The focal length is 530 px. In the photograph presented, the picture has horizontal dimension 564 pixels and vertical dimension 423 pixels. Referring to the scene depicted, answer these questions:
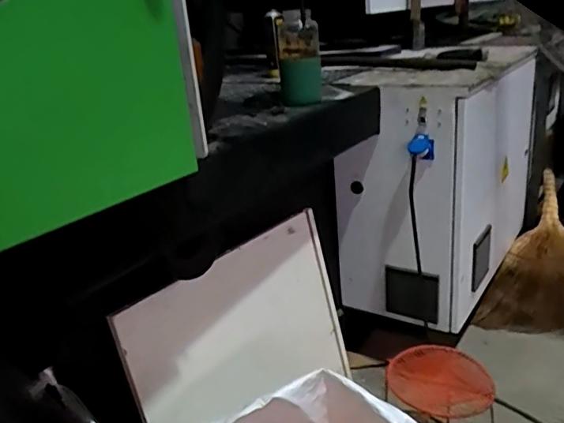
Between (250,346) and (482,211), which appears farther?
(482,211)

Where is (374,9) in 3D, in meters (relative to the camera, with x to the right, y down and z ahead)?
(0.306, -0.672, 1.758)

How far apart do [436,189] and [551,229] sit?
765 millimetres

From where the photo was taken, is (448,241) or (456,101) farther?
(448,241)

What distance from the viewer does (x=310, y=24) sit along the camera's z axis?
1030mm

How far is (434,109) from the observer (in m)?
1.209

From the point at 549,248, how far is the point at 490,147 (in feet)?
1.928

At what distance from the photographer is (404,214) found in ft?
4.320

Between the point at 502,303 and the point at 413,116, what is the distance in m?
0.856

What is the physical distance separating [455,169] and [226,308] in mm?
624

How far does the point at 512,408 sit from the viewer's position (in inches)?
52.95

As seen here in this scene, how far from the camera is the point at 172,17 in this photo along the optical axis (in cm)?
66.2

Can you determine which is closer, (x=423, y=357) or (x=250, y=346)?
(x=250, y=346)

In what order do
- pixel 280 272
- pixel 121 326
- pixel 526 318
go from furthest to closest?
pixel 526 318
pixel 280 272
pixel 121 326

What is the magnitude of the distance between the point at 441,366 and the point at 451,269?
0.241 metres

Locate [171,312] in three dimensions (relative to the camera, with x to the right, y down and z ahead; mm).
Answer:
(-195, 178, 935)

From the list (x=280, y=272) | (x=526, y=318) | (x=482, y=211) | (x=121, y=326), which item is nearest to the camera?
(x=121, y=326)

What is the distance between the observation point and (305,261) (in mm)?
1213

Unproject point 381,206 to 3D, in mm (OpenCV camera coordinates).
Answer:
(258, -13, 1375)

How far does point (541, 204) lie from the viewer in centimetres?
187.5

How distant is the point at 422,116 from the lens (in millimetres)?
1224

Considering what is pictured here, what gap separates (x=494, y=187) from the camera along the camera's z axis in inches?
58.16

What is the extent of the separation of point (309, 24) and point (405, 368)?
79.0 centimetres
